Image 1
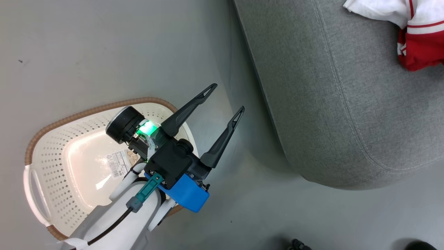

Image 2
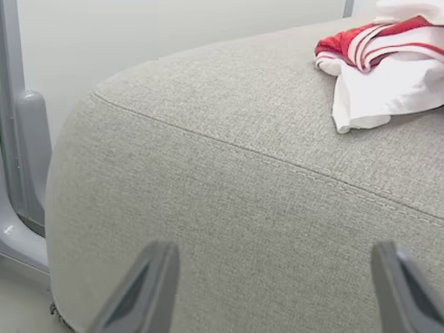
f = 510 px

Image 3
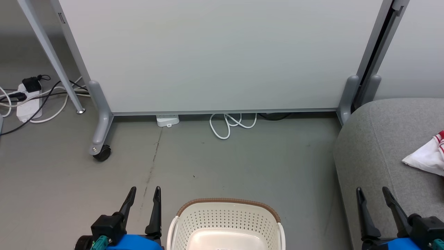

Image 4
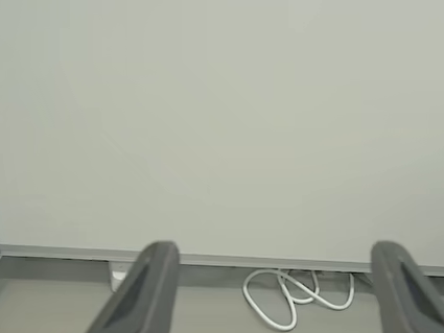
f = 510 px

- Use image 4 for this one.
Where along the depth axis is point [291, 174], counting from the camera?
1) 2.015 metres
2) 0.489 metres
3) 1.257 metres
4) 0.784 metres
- 4)
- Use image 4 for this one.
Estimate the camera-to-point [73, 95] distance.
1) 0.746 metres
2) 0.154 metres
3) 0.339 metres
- 1)
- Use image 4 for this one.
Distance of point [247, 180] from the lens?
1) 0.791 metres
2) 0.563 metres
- 1)
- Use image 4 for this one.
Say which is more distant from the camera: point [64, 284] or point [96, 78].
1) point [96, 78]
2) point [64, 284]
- 2)
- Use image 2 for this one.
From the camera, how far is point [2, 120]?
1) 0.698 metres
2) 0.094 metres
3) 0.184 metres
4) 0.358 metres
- 1)
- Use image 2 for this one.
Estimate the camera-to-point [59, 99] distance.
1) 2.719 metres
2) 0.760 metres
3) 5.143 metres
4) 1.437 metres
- 2)
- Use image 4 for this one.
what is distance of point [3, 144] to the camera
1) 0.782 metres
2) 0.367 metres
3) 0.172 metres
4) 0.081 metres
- 1)
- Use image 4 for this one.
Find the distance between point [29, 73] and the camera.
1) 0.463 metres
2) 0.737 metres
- 2)
